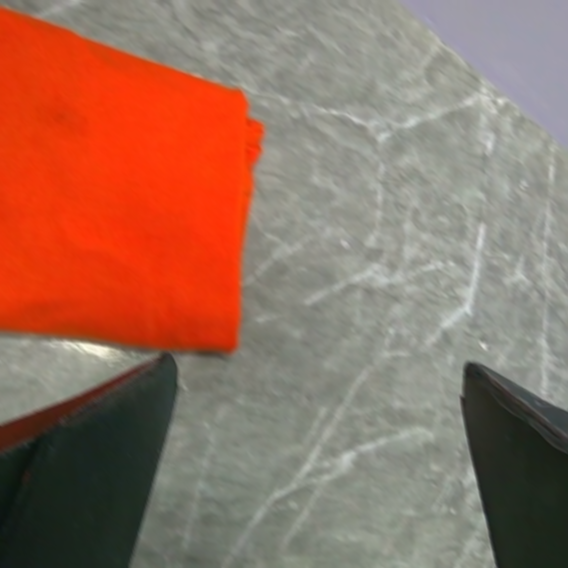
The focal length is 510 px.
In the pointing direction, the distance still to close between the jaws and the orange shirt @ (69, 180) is 17.4 cm.
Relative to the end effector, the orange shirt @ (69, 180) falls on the left.
